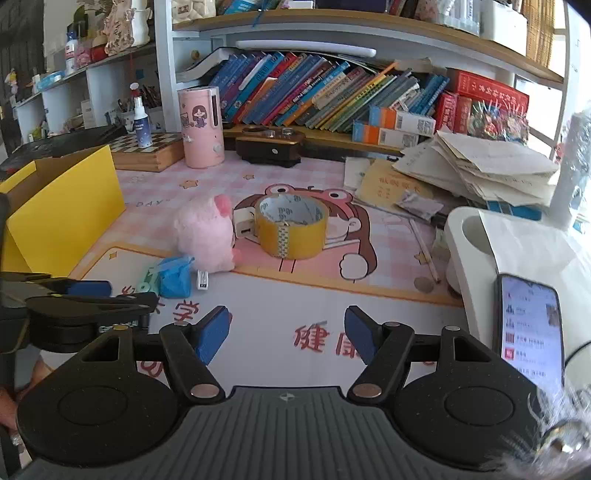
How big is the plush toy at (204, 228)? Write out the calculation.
True size ≈ 7.7 cm
Edges: (199, 198), (212, 272)
Apparent size = √((212 − 199)² + (272 − 198)²) = 75 px
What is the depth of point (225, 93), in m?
0.61
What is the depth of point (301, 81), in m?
0.56
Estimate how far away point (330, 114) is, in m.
0.58
